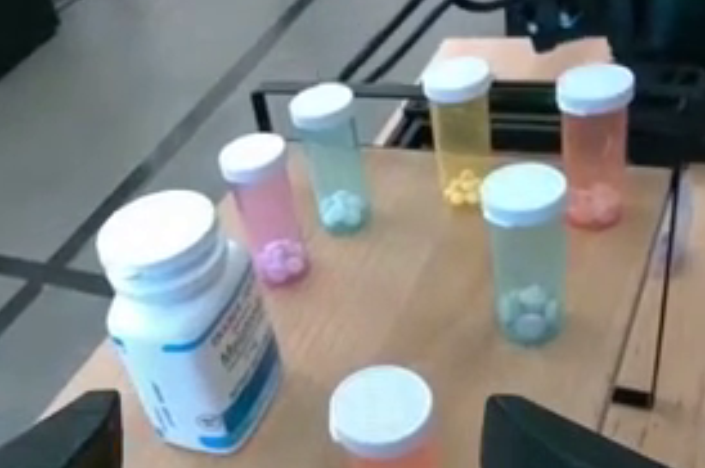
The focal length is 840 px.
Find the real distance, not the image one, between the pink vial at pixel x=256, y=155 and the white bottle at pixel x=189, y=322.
Around 9.7 cm

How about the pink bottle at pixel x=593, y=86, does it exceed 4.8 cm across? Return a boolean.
False

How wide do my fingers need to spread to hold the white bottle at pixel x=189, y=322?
Around 5.1 cm

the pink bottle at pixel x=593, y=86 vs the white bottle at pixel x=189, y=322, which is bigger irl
The white bottle

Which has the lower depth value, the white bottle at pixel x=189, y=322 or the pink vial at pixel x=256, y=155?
The white bottle

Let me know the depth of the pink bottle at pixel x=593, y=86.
Around 30.6 cm

